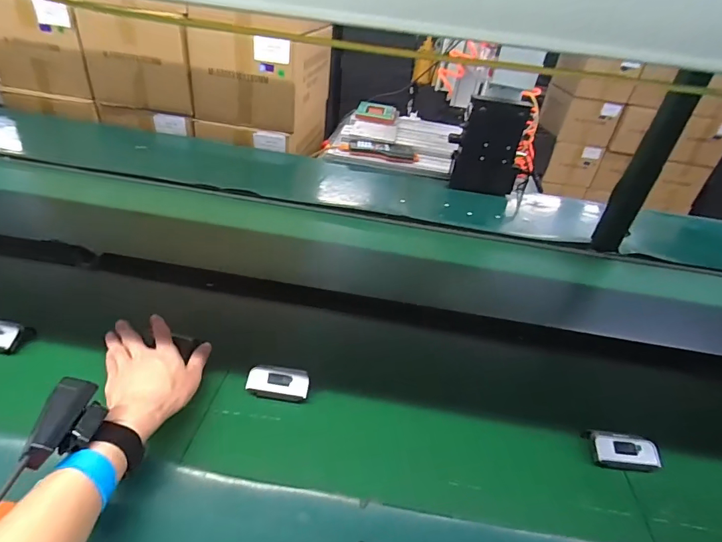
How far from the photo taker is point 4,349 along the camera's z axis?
522mm

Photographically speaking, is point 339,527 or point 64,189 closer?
point 339,527

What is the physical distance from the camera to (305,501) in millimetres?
407

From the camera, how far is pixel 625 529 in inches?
17.67

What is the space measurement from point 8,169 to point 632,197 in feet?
5.79

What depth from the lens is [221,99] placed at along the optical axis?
1241 mm

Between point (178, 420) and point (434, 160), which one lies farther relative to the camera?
point (434, 160)

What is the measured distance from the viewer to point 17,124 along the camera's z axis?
52.03 inches

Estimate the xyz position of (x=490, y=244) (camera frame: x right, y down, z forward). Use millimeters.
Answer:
(382, -79, 1211)

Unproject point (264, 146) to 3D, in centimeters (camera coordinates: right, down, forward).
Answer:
(-30.6, -39.7, 130.7)

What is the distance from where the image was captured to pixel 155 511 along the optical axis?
393mm

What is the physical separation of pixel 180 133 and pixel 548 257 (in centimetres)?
118.1

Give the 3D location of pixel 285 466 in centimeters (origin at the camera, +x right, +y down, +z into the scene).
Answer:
(-11.6, 30.0, 63.2)

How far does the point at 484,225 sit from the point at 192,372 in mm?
755

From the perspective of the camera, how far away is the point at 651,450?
49.2 cm

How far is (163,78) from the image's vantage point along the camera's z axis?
121.9cm

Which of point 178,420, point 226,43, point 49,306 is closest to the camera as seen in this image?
point 178,420

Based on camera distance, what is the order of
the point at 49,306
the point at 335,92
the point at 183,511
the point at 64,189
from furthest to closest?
the point at 335,92 > the point at 64,189 > the point at 49,306 > the point at 183,511

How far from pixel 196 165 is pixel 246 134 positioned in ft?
0.70

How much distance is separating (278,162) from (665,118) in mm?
1003

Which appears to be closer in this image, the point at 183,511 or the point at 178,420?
the point at 183,511

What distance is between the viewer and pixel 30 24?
115.7cm

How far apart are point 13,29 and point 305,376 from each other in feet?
4.56
